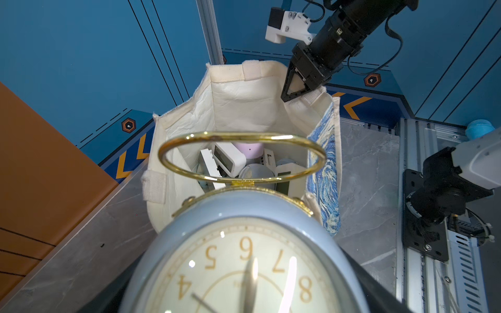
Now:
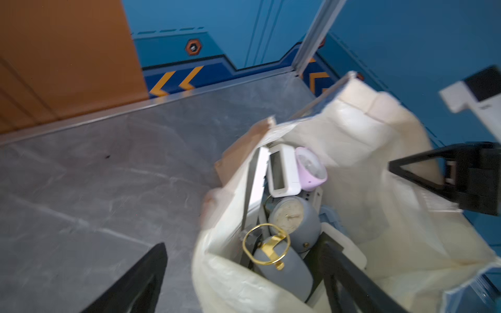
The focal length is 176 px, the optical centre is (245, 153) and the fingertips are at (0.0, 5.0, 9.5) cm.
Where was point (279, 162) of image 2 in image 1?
[220, 152]
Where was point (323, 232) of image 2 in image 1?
[277, 174]
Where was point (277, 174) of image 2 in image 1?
[224, 160]
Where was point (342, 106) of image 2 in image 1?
[223, 85]
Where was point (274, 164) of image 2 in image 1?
[220, 155]
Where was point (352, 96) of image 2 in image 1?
[223, 76]
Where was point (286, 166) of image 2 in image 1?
[224, 149]
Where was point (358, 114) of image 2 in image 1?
[240, 83]
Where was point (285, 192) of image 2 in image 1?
[234, 166]
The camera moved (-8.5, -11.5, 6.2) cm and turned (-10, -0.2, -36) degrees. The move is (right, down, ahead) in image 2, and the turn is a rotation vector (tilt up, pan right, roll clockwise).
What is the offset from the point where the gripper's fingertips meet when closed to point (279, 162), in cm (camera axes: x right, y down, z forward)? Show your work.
Match in image 1: (220, 152)
Lens distortion: small
With the camera's turn undone = (220, 152) rotated by (10, 0.2, 36) degrees = (235, 108)
Disparity in y = 108 - 162 = -54 px
Pixels from centre = 108 - 153 = -45 px
Depth = (focal length × move down - pixels from centre × move ahead) / disparity = (176 × (-11.5) - (-45) × 6.2) / (-54) = (-2024 - (-279)) / (-54) = -1745 / (-54) = 32.3 cm
Right of the camera = (x - centre x) × depth / focal length = (279 - 245) × 32.3 / 176 = 6.2 cm
Down from the camera = (y - centre y) × depth / focal length = (162 - 153) × 32.3 / 176 = 1.7 cm
From the fingertips = (right, down, depth) - fingertips = (6.2, 1.7, 32.3) - (0.0, 5.0, 9.5) = (6.2, -3.3, 22.8) cm
Would closing now pinch that exact spot? no
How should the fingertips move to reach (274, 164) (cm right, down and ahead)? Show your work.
Match in image 1: (220, 155)
Lens distortion: small
With the camera's turn undone = (220, 155) rotated by (10, 0.2, 36) degrees = (233, 111)
Disparity in y = 111 - 164 = -53 px
Pixels from centre = 111 - 153 = -42 px
Depth = (focal length × move down - pixels from centre × move ahead) / disparity = (176 × (-11.5) - (-42) × 6.2) / (-53) = (-2024 - (-260.4)) / (-53) = -1763.6 / (-53) = 33.3 cm
Right of the camera ≈ 5.6 cm
Down from the camera ≈ 1.9 cm
From the fingertips = (right, down, depth) - fingertips = (5.6, 1.9, 33.3) - (0.0, 5.0, 9.5) = (5.6, -3.1, 23.8) cm
Would closing now pinch that exact spot? no
